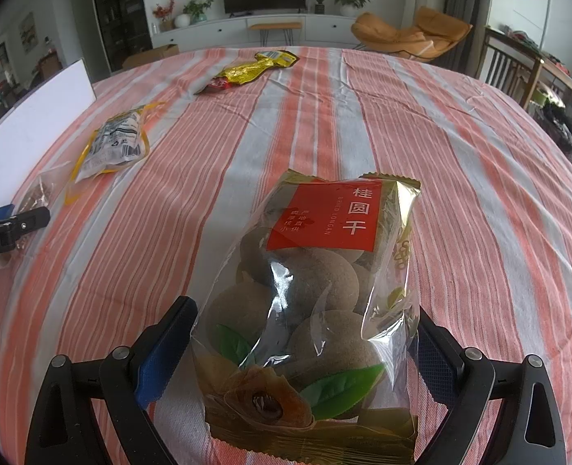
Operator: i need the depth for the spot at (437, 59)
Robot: roughly 155.2 cm
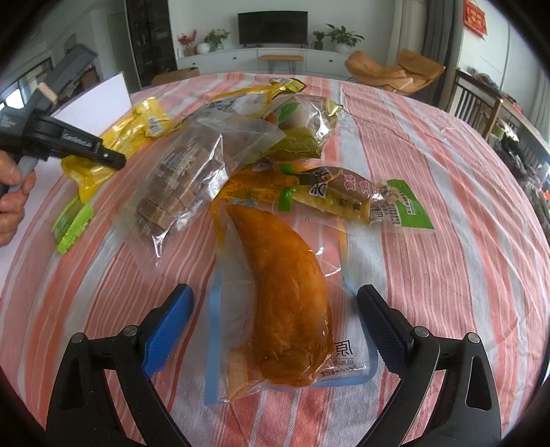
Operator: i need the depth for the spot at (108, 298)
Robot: roughly 11.0 cm
